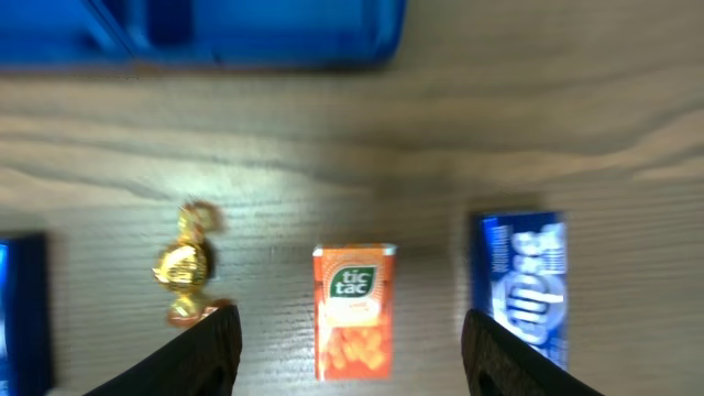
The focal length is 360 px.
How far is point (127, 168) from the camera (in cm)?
17.6
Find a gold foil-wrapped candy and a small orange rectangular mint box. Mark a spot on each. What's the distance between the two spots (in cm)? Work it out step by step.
Gold foil-wrapped candy: at (183, 264), depth: about 17.1 cm
Small orange rectangular mint box: at (352, 310), depth: about 16.9 cm
Difference in the image plane: about 8.4 cm
Depth difference = 17.1 - 16.9 = 0.2 cm
Distance = sqrt(difference in the image plane^2 + depth difference^2) = sqrt(8.4^2 + 0.2^2) = 8.4 cm
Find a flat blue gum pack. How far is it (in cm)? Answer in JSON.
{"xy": [523, 283], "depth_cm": 16.7}
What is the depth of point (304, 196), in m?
0.18
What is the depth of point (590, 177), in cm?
19.9
